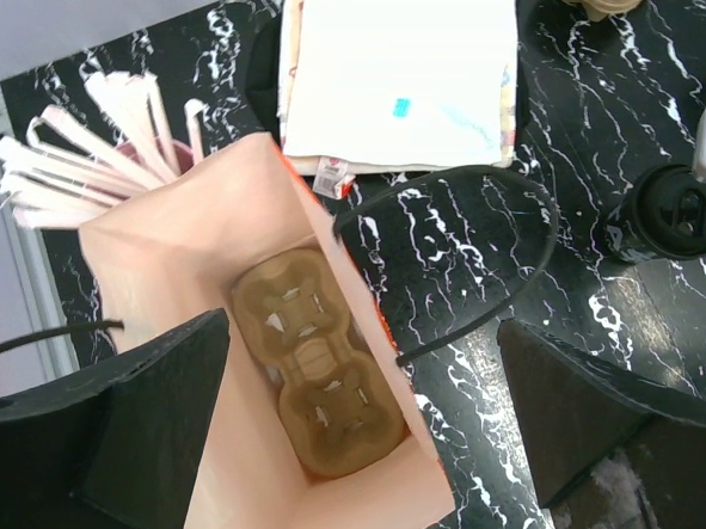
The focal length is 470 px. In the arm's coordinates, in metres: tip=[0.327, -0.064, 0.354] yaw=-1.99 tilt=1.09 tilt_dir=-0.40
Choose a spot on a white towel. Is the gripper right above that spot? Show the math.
White towel: pixel (406, 54)
Where the gripper would land: (375, 356)
Offset right in the image ~ 0.029 m
Offset up in the image ~ 0.320 m
Image right, in the arm's axes = (cos(yaw), sin(yaw)) = (cos(-1.99), sin(-1.99)) = (-0.407, -0.913)
Image up, in the arm's axes = (-sin(yaw), cos(yaw)) = (0.913, -0.407)
Move = offset right * image right + offset up * image up = 0.029 * (-0.407, -0.913) + 0.320 * (0.913, -0.407) = (0.280, -0.157) m
Goal = tip + move = (0.327, -0.064) + (0.280, -0.157) = (0.607, -0.221) m
Distance to move = sqrt(0.280**2 + (-0.157)**2) = 0.321 m
Lined up (within 0.02 m)? 0.321 >= 0.02, so no
